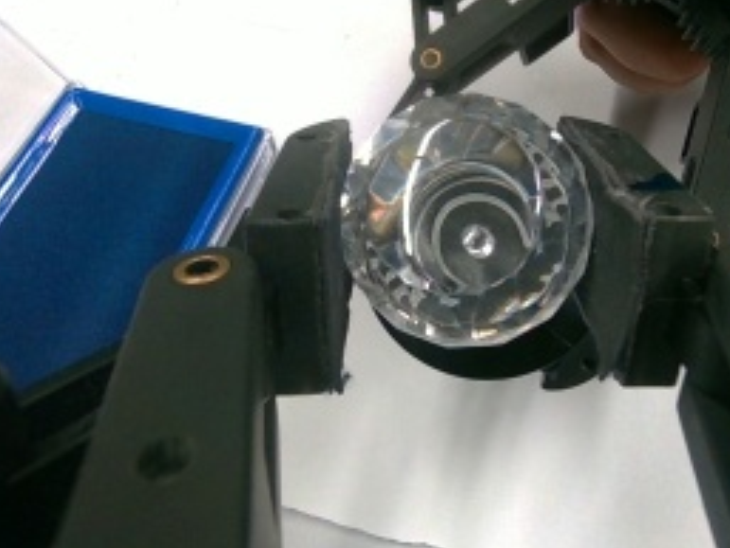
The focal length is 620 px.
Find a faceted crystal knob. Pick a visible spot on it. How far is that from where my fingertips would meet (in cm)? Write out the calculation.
Where the fingertips would meet: pixel (448, 184), depth ≈ 10.8 cm
Faceted crystal knob: pixel (467, 208), depth ≈ 8.8 cm
Ahead = object depth - fingertip depth = 8.8 - 10.8 = -2.0 cm
Right of the fingertips ≈ 0.2 cm
Down from the fingertips ≈ 0.4 cm
Distance = √(ahead² + right² + down²) = √((-2.0)² + 0.2² + 0.4²) = 2.0 cm
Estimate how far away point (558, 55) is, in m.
0.267
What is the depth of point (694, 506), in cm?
17.7
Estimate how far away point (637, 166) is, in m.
0.092
